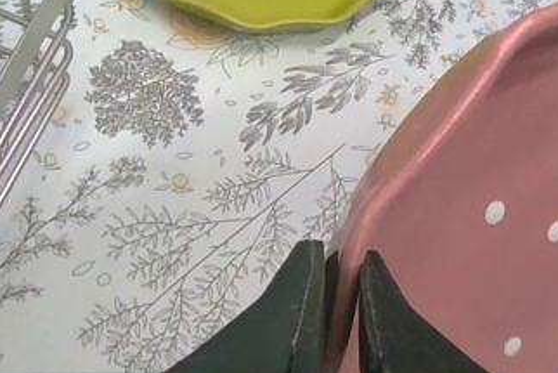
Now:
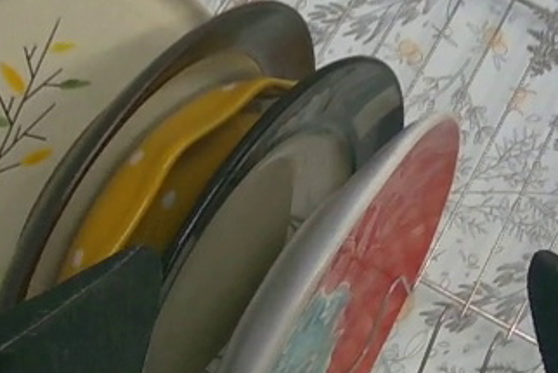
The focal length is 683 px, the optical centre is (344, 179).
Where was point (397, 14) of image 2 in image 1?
out of view
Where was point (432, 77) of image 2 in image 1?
out of view
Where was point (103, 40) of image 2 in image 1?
out of view
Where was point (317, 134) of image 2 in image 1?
out of view
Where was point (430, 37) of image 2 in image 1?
out of view
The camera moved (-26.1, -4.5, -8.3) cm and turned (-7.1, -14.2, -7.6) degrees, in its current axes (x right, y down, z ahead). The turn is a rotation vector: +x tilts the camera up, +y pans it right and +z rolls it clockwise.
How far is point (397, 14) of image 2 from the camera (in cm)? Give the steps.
Same point in image 1: out of view, so can't triangulate
Estimated depth ~ 44.5 cm
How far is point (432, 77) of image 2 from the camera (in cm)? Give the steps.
Same point in image 1: out of view, so can't triangulate
Estimated depth ~ 44.3 cm
